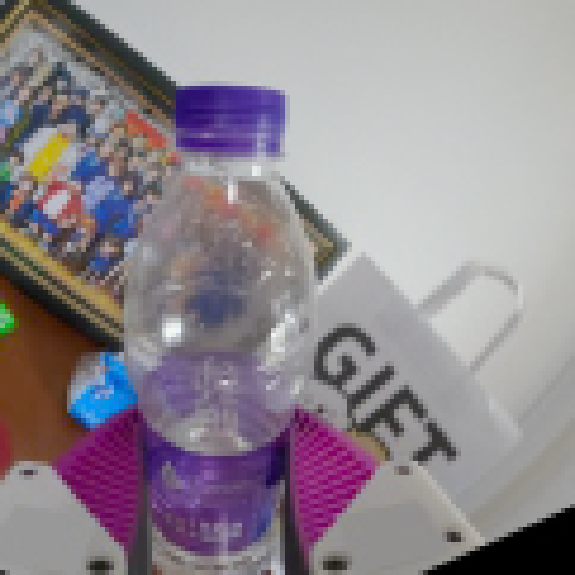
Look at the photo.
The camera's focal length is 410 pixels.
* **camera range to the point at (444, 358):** 0.44 meters
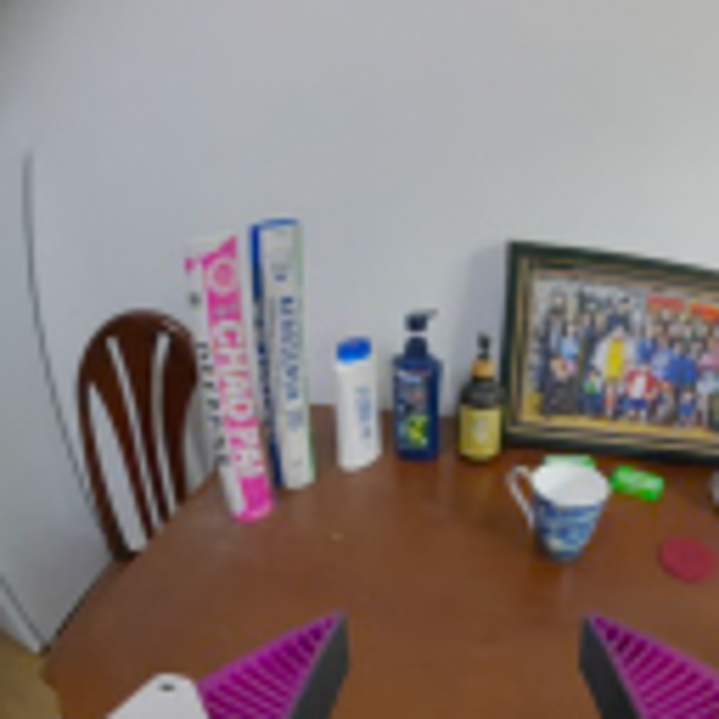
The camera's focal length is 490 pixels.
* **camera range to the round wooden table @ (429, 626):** 0.47 meters
